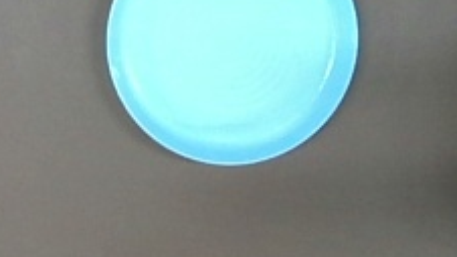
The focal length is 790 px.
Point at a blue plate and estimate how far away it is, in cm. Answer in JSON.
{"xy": [231, 19], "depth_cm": 59.2}
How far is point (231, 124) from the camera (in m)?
0.602
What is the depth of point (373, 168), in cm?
61.0
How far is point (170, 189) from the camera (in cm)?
61.7
